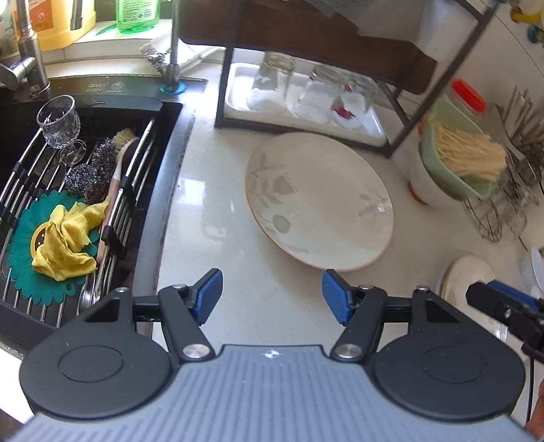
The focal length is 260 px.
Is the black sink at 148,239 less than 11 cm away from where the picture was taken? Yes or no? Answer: no
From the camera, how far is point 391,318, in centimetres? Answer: Roughly 8.8 cm.
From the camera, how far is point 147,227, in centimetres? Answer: Roughly 24.5 cm.
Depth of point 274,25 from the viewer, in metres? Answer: Maybe 0.276 m.
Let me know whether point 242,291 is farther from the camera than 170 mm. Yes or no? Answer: yes
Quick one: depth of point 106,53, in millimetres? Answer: I'd say 351 mm.
